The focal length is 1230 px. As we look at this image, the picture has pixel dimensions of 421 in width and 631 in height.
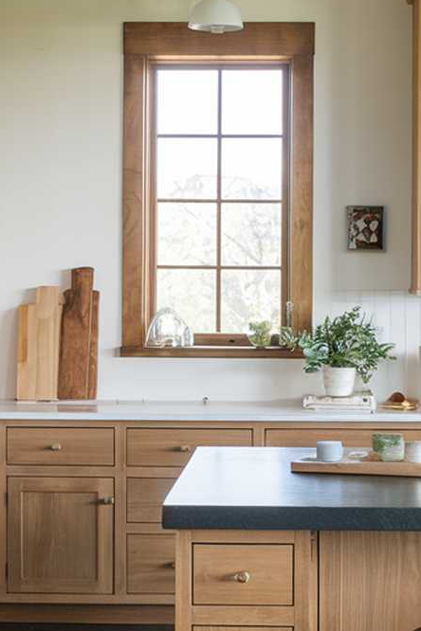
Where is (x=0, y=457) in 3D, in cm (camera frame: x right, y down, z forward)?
(-87, 59, 512)

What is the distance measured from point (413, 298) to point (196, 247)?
1029mm

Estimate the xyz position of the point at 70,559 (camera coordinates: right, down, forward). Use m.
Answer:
(-0.58, 1.02, 5.13)

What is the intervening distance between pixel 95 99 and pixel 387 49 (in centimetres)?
135

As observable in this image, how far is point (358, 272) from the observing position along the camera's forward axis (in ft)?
18.4

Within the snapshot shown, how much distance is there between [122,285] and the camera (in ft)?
18.6

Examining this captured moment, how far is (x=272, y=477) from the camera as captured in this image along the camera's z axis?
3245 mm

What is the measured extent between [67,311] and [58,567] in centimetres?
118

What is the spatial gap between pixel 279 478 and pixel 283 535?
36cm

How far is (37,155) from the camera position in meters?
5.69

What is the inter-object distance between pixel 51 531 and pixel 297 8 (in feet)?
8.44

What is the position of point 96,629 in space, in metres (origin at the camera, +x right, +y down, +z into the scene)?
(-0.47, 1.31, 5.09)

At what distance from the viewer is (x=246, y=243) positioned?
5.73 meters

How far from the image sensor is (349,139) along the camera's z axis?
561 cm

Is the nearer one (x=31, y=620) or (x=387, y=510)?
(x=387, y=510)

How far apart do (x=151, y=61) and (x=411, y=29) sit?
119 centimetres

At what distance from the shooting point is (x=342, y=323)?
5.41 m

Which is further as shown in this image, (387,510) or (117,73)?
(117,73)

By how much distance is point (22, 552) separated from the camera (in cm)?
515

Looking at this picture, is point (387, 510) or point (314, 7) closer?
point (387, 510)

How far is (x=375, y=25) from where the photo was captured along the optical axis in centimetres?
561
